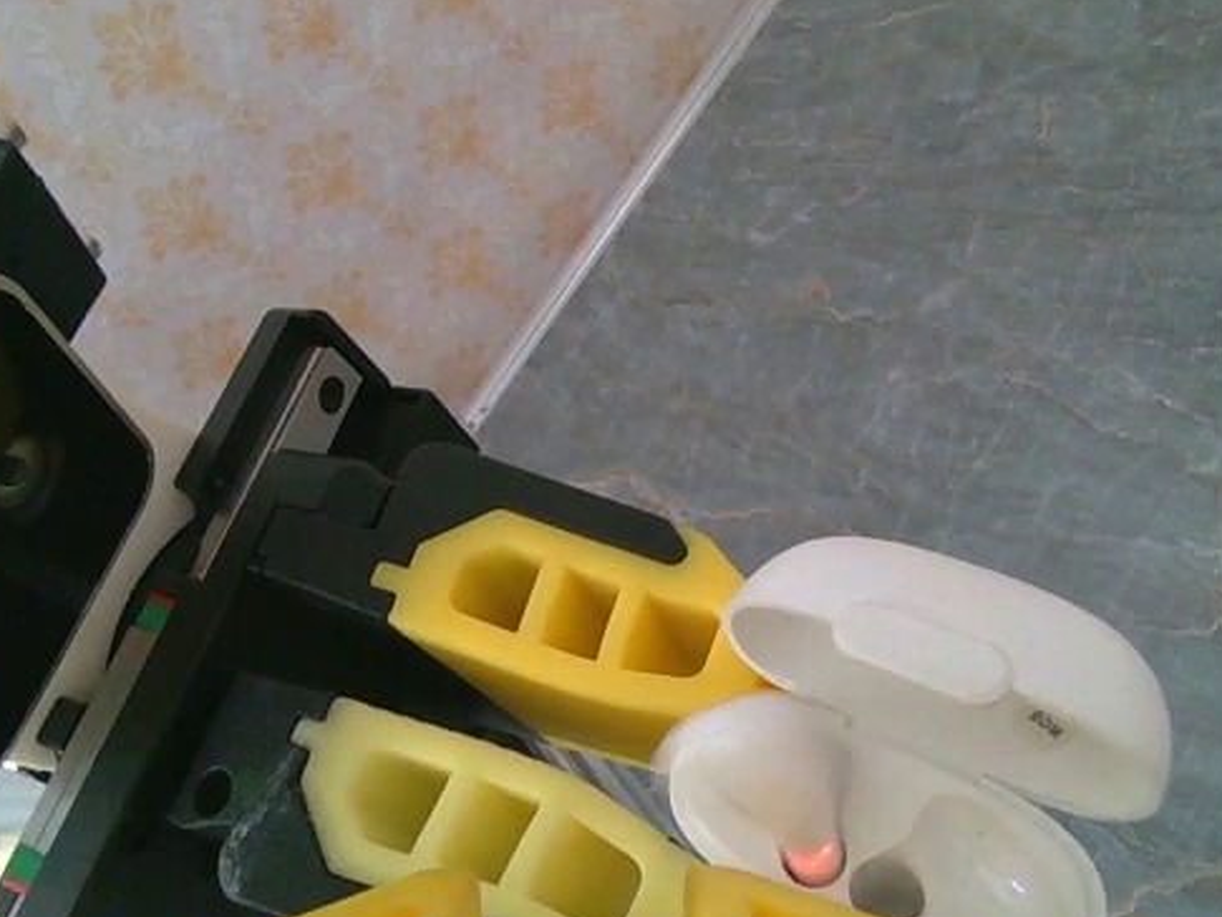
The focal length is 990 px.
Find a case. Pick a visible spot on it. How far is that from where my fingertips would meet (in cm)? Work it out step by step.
Where the fingertips would meet: at (583, 911), depth ≈ 9.3 cm
Case: at (973, 840), depth ≈ 9.7 cm
Ahead = object depth - fingertip depth = 9.7 - 9.3 = 0.4 cm
Right of the fingertips ≈ 3.9 cm
Down from the fingertips ≈ -0.6 cm
Total distance = √(ahead² + right² + down²) = √(0.4² + 3.9² + (-0.6)²) = 4.0 cm
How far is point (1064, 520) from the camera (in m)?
0.436
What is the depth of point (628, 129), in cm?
73.9
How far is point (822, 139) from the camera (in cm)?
58.4
